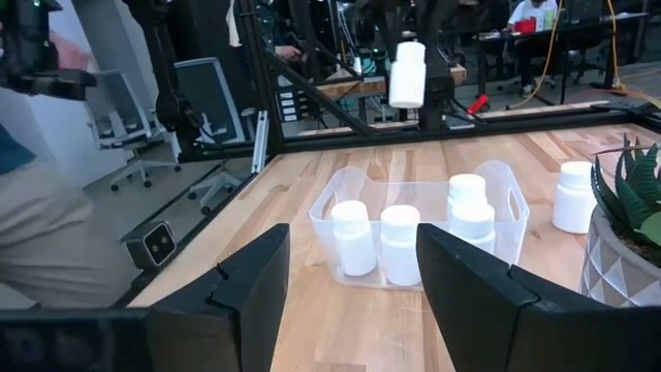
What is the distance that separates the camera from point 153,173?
11.762ft

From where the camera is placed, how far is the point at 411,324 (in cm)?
28.8

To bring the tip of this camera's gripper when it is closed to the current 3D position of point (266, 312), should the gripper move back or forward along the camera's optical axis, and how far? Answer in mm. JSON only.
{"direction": "back", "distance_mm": 28}

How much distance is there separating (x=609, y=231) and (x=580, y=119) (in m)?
0.621

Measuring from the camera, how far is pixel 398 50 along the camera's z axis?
375mm

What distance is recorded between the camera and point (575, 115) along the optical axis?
679 millimetres

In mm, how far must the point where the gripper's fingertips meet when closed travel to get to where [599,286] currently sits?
147

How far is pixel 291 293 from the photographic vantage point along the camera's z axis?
13.82 inches

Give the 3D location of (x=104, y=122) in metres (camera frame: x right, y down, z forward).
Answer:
(-1.875, -0.535, 2.775)

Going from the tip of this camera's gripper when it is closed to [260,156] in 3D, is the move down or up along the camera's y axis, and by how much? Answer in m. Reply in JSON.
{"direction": "up", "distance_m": 0.084}

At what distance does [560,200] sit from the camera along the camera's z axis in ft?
1.201

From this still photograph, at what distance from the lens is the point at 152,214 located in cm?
261.7

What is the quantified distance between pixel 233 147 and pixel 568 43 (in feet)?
12.808

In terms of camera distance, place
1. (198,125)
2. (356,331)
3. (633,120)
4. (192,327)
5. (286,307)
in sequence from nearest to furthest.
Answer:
(192,327)
(356,331)
(286,307)
(633,120)
(198,125)

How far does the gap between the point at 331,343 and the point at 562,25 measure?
13.952 feet

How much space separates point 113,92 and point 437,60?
2.864 m

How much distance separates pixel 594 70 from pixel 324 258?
4430mm

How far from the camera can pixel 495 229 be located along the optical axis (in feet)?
0.953

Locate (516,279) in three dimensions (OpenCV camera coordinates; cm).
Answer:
(3.8, 1.9, 6.7)

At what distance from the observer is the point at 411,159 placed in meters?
0.643

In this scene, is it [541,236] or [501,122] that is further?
[501,122]

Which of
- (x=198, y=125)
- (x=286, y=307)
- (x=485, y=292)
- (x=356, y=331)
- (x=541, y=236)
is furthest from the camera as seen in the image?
(x=198, y=125)

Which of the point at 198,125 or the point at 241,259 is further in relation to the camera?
the point at 198,125

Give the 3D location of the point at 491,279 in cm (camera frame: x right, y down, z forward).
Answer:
(3.3, 1.9, 6.8)

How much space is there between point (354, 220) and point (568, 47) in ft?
13.604

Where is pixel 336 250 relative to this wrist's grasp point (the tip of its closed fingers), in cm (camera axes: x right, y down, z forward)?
(-0.4, 4.7, 23.7)

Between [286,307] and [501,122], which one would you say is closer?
[286,307]
